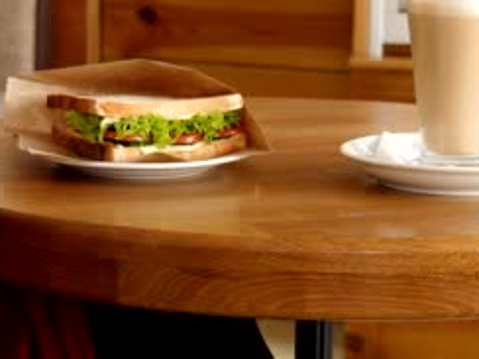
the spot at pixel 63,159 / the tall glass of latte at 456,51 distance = 1 ft
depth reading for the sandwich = 5 ft
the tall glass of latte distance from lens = 5 ft
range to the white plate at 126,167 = 5 ft
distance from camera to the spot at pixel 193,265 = 4 ft
